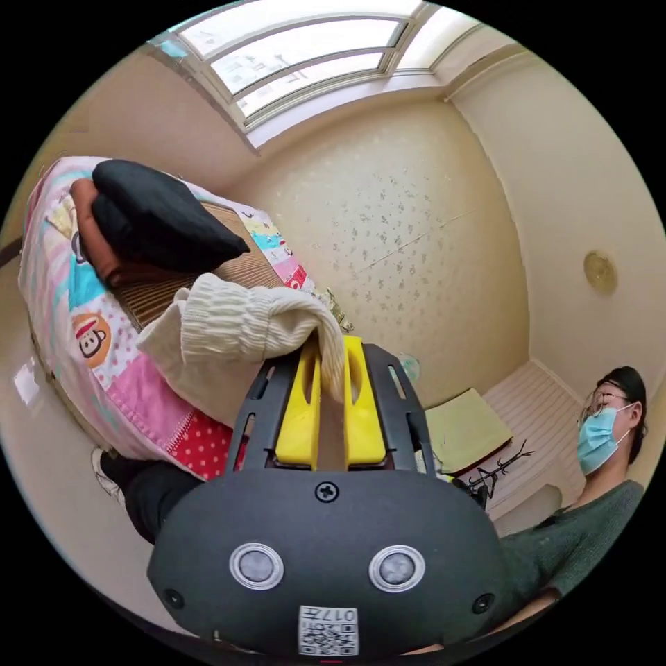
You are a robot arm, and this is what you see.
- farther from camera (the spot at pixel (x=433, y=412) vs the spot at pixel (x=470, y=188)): The spot at pixel (x=433, y=412)
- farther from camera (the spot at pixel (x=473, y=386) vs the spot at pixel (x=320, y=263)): The spot at pixel (x=473, y=386)
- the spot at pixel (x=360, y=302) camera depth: 2.14 m
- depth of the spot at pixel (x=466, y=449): 2.03 m
